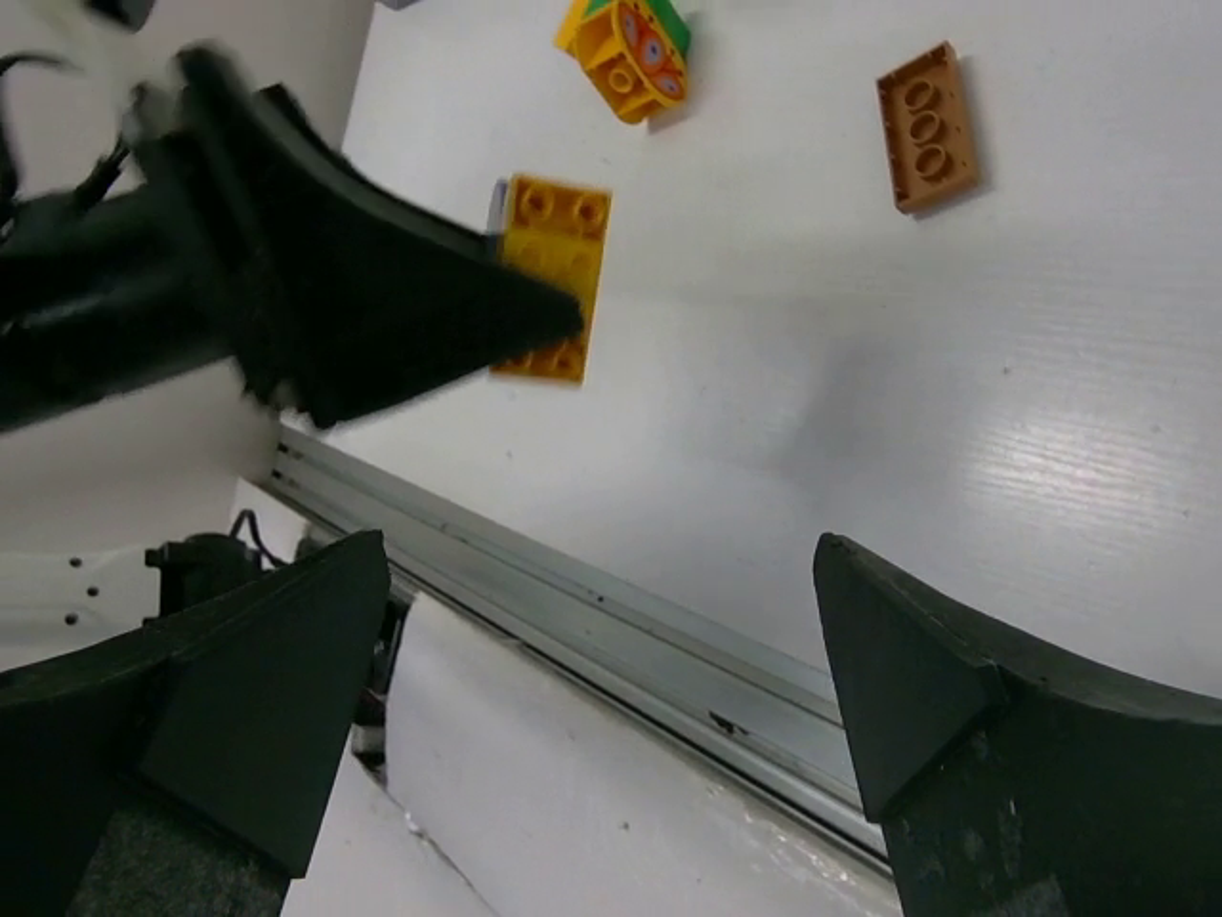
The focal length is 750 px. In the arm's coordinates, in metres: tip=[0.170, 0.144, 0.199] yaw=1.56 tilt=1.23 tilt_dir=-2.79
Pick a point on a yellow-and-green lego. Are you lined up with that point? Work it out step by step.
Yellow-and-green lego: pixel (631, 46)
Going straight down, the gripper lands at: (971, 580)
Gap right in the picture ≈ -0.130 m
Gap up in the picture ≈ 0.278 m
Picture right, in the arm's axes = (cos(yaw), sin(yaw)) = (cos(1.56), sin(1.56)) = (0.011, 1.000)
Picture up, in the arm's axes = (-sin(yaw), cos(yaw)) = (-1.000, 0.011)
Move = gap right × picture right + gap up × picture up = -0.130 × (0.011, 1.000) + 0.278 × (-1.000, 0.011) = (-0.279, -0.127) m
Goal = tip + move = (0.170, 0.144) + (-0.279, -0.127) = (-0.109, 0.017) m
Distance to move = √((-0.279)² + (-0.127)²) = 0.307 m
Lined up (within 0.02 m)? 0.307 ≥ 0.02, so no
